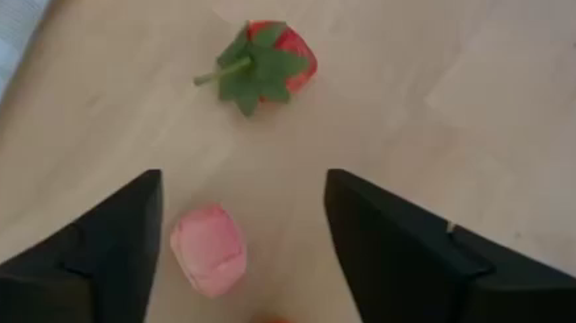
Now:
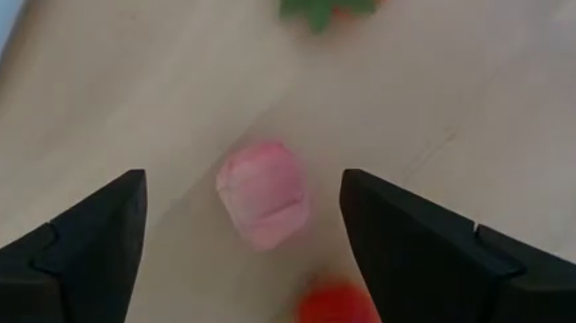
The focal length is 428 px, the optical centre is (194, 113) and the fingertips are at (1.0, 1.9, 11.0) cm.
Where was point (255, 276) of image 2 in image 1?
[204, 321]
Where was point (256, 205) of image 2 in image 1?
[204, 259]
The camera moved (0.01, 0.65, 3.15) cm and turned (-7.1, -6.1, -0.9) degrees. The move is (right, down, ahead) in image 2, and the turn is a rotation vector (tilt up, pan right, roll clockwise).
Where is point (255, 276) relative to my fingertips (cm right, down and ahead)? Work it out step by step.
In image 1: (204, 321)
Lens distortion: small, but the shift is too small to rely on once the turn is undone
Depth by eye ≈ 14.3 cm
Right of the camera = (x - centre x) * depth / focal length = (255 - 194) * 14.3 / 428 = 2.0 cm
Down from the camera = (y - centre y) * depth / focal length = (276 - 113) * 14.3 / 428 = 5.4 cm
Offset = (right, down, depth) - fingertips = (2.0, 5.4, 14.3) - (1.0, 1.9, 11.0) = (1.0, 3.5, 3.3) cm
Is that point where the fingertips would close? no
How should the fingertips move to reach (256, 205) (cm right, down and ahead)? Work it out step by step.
In image 1: (204, 259)
Lens distortion: small, but the shift is too small to rely on once the turn is undone
Depth by eye ≈ 14.4 cm
Right of the camera = (x - centre x) * depth / focal length = (256 - 194) * 14.4 / 428 = 2.1 cm
Down from the camera = (y - centre y) * depth / focal length = (205 - 113) * 14.4 / 428 = 3.1 cm
Offset = (right, down, depth) - fingertips = (2.1, 3.1, 14.4) - (1.0, 1.9, 11.0) = (1.1, 1.2, 3.4) cm
Is that point where the fingertips would close? no
